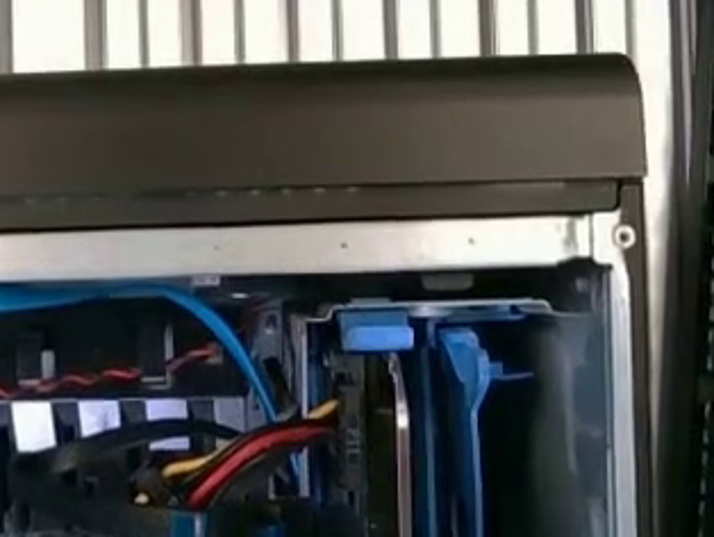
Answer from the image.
distance from camera to the open computer case @ (x=55, y=137)? -> 193 mm
What's the straight distance from the open computer case @ (x=55, y=137) over to the disk @ (x=401, y=433)? -> 109 mm
What depth does the camera see point (x=503, y=506) at? -> 265 mm
Between point (x=349, y=310) and point (x=133, y=73), how far is it? -> 75 mm
In this picture, how far from the camera is point (x=349, y=310)? -> 217 mm
Does the gap between the lens and the disk @ (x=401, y=433) exceed 300 mm? Write 1 for yes and 0 for no. -> 0
So is point (x=330, y=108) further from the camera than 120 mm, would you say? Write 1 for yes and 0 for no. -> 1
Q: distance between point (x=503, y=506) and point (x=474, y=287)? -> 80 mm
